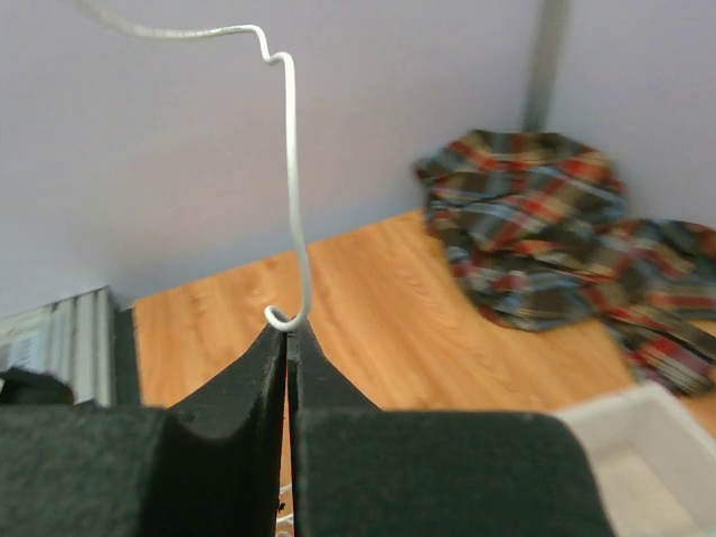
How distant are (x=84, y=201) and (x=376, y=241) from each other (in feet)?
1.350

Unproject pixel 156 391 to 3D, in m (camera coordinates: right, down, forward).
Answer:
(-0.238, 0.145, 0.547)

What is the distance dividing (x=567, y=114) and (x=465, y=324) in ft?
1.300

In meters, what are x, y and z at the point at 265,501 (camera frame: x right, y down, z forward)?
(-0.012, 0.031, 0.064)

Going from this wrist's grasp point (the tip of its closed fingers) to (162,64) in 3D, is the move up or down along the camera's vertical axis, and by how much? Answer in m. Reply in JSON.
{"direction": "up", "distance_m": 0.261}

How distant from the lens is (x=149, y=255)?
2.253ft

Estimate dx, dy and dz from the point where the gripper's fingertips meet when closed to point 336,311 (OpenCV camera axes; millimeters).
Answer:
(-9, 37, 479)

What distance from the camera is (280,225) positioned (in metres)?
0.748

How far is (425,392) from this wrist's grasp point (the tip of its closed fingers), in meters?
0.409

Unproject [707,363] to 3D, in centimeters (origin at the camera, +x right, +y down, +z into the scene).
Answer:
(35.6, 9.7, 52.8)

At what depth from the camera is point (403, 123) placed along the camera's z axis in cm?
73.5

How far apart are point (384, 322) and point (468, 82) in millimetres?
395

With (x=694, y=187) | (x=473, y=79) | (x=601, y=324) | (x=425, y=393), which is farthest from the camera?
(x=473, y=79)

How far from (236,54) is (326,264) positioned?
0.993 feet

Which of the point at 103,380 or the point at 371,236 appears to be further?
the point at 371,236

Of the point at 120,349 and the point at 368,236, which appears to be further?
the point at 368,236

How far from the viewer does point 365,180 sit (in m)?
0.768

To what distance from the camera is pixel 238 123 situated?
0.627 meters

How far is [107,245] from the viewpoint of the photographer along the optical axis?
651mm

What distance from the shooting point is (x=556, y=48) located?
2.413 ft

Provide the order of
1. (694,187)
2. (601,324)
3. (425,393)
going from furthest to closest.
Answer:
(694,187) → (601,324) → (425,393)

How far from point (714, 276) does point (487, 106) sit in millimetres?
383

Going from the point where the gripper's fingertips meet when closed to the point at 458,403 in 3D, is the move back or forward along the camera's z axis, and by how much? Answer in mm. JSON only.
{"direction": "forward", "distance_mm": 370}

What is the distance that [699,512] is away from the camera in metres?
0.413

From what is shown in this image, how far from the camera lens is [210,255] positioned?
729mm

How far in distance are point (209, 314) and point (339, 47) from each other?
39.3 cm

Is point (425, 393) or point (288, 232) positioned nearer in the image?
point (425, 393)
